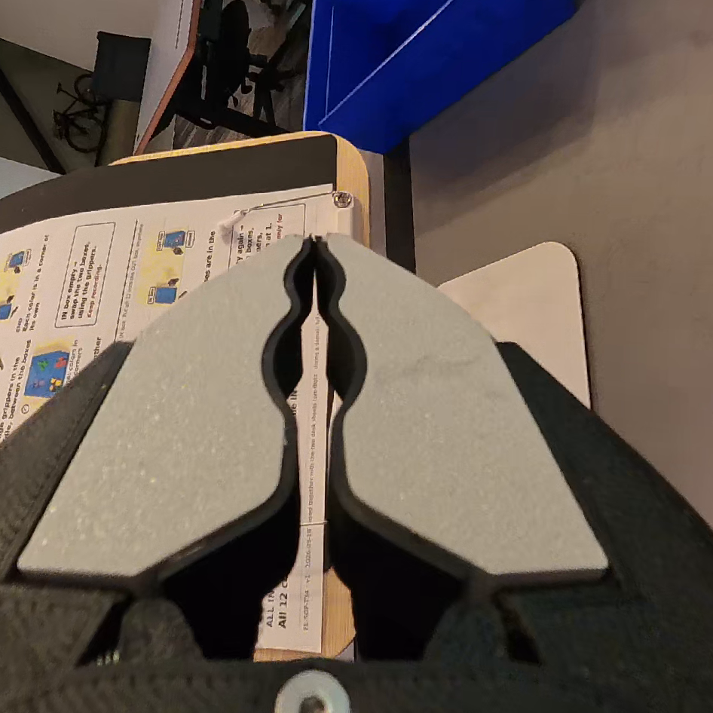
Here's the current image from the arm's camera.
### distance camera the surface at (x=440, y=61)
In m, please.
0.517 meters

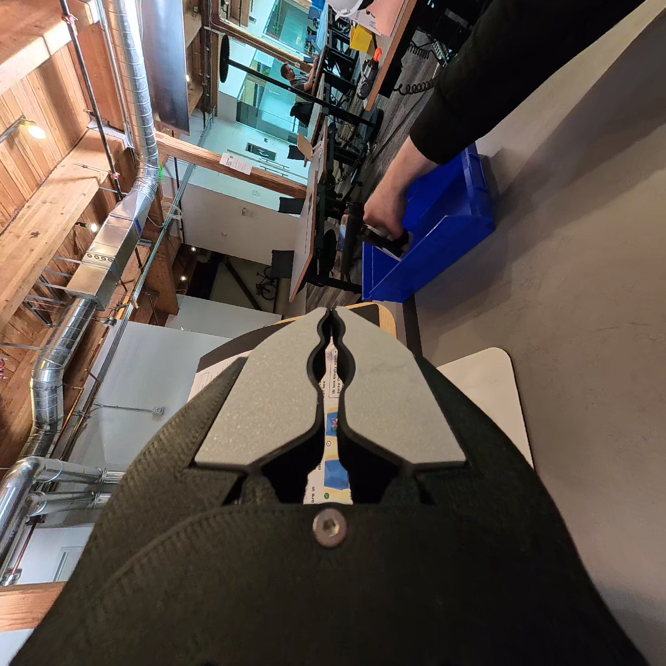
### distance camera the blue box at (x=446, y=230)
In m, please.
0.437 meters

